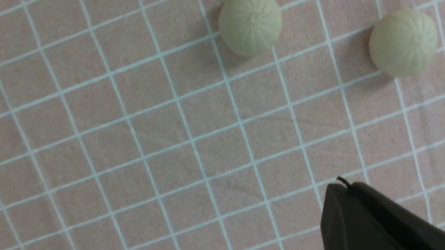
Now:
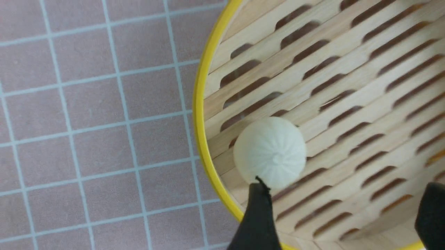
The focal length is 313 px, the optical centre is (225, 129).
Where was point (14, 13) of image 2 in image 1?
out of view
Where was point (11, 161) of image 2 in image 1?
out of view
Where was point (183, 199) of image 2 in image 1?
out of view
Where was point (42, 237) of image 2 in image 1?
out of view
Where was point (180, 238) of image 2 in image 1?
out of view
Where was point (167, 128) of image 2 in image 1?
out of view
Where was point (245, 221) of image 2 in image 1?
on the gripper
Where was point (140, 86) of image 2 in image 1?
out of view
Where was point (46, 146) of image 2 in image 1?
out of view
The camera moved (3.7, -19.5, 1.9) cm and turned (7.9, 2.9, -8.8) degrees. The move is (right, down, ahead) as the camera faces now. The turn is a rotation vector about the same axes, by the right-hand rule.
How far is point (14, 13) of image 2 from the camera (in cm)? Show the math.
Same point in image 1: out of view, so can't triangulate
Estimated depth ≈ 25.0 cm
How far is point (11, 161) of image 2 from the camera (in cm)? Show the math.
Same point in image 1: out of view, so can't triangulate
Estimated depth ≈ 26.1 cm
